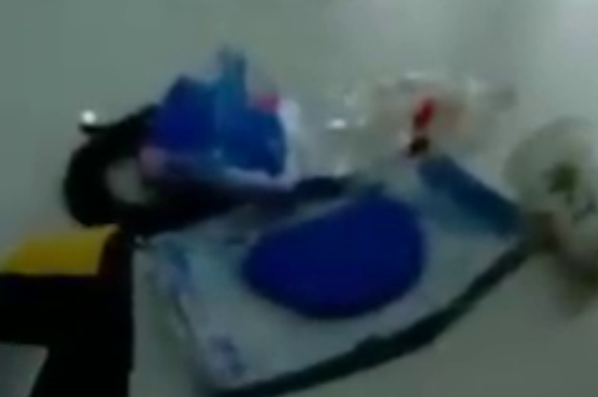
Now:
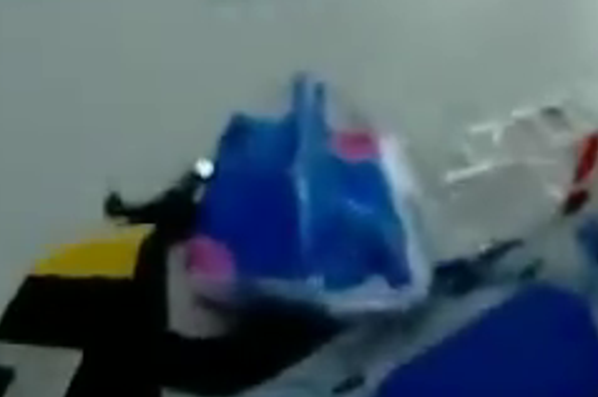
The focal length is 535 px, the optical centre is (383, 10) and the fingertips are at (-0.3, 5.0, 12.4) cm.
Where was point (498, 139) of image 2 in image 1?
[363, 95]
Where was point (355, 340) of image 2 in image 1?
[242, 214]
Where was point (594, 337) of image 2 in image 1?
[418, 236]
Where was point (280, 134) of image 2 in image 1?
[210, 88]
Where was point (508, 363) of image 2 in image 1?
[349, 240]
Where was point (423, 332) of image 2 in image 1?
[293, 217]
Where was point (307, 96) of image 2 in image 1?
[230, 63]
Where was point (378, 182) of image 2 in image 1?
[274, 120]
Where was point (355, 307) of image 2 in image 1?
[242, 184]
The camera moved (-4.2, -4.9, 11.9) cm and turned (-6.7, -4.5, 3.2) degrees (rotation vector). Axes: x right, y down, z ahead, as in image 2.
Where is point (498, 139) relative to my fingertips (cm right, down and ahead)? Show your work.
In image 1: (363, 95)
Lens distortion: small
With the camera's turn undone = (363, 95) rotated by (6.7, 4.5, -3.2) degrees = (408, 32)
Disparity in y = 32 − 139 = -107 px
Pixels from centre = 32 − 10 = 22 px
Depth = (focal length × move down − pixels from centre × move ahead) / disparity = (535 × (-4.9) − 22 × 11.9) / (-107) = (-2621.5 − 261.8) / (-107) = -2883.3 / (-107) = 26.9 cm
Right of the camera ≈ 6.0 cm
Down from the camera ≈ 6.8 cm
From the fingertips = (right, down, depth) − fingertips = (6.0, 6.8, 26.9) − (-0.3, 5.0, 12.4) = (6.3, 1.8, 14.5) cm
Between the fingers? no
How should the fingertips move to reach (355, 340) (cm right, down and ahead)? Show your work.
In image 1: (242, 214)
Lens distortion: too large to triangulate
Depth ≈ 19.6 cm
Right of the camera ≈ -1.2 cm
Down from the camera ≈ 14.1 cm
From the fingertips = (right, down, depth) − fingertips = (-1.2, 14.1, 19.6) − (-0.3, 5.0, 12.4) = (-0.9, 9.1, 7.2) cm
Between the fingers? no
